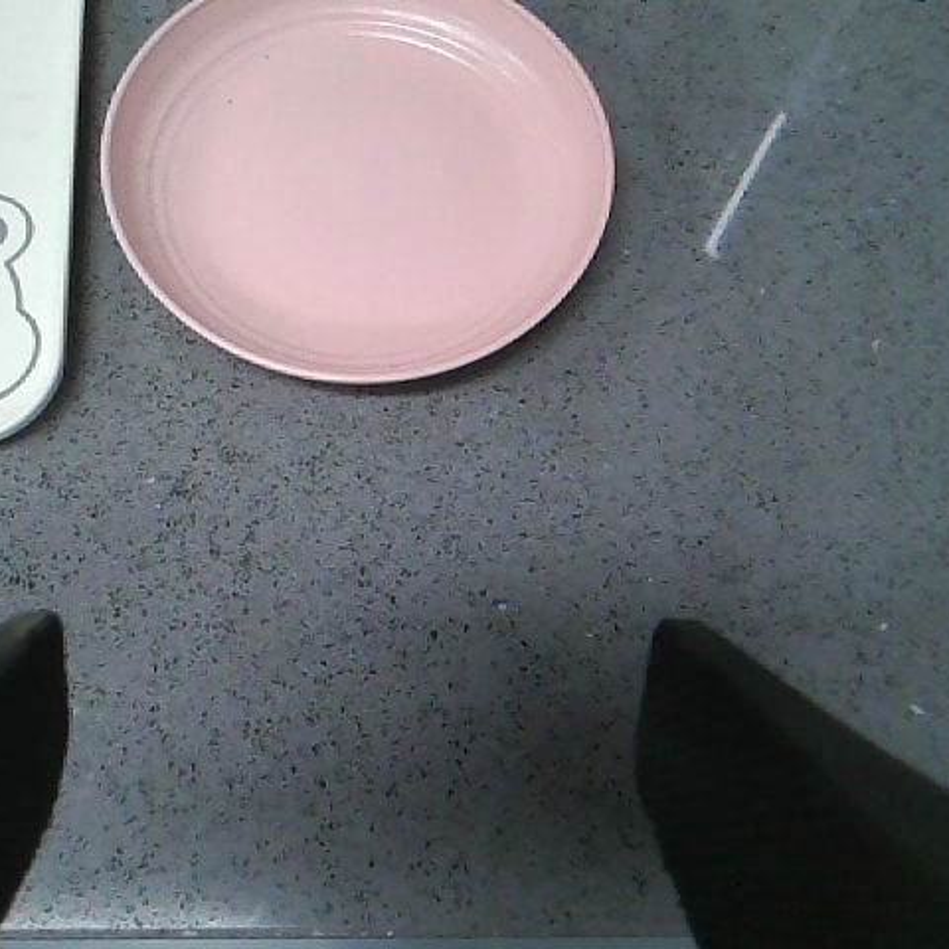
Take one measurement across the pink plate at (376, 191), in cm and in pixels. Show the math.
Physical span ≈ 19.4 cm
Endpoints: (105, 191), (611, 191)
Span in pixels = 611 − 105 = 506 px
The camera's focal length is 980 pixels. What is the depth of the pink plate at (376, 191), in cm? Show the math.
Distance from the camera = focal length × physical span ÷ span in pixels = 980 × 19.4 ÷ 506 = 37.6 cm
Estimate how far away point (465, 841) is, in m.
0.319
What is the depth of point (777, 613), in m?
0.348
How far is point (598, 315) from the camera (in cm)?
39.1
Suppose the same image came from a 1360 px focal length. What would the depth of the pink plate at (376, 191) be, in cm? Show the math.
Distance from the camera = focal length × physical span ÷ span in pixels = 1360 × 19.4 ÷ 506 = 52.1 cm
